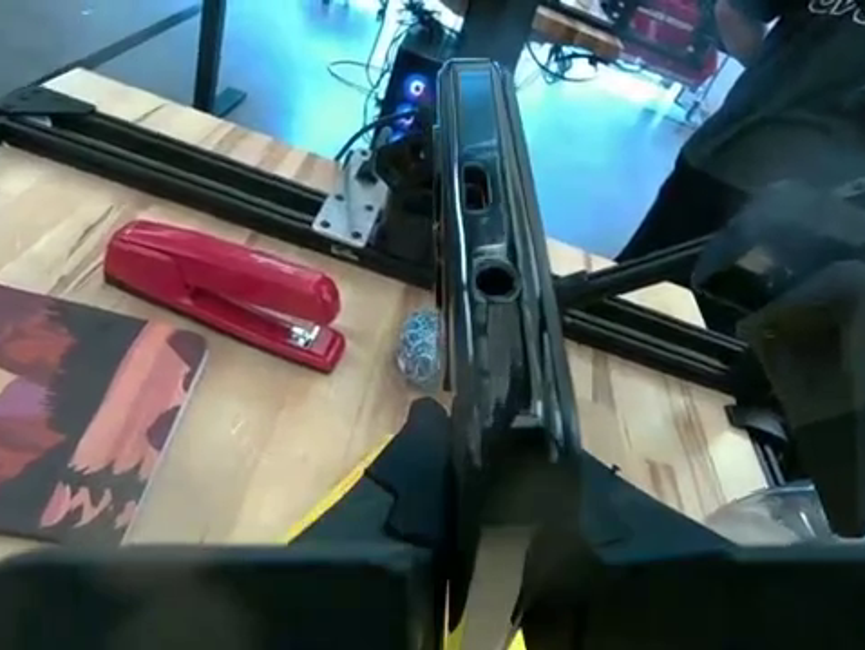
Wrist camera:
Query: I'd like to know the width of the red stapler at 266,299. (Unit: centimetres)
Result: ~6.7 cm
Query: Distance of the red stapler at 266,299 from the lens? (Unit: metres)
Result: ~0.432 m
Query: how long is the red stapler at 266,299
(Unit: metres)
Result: ~0.177 m
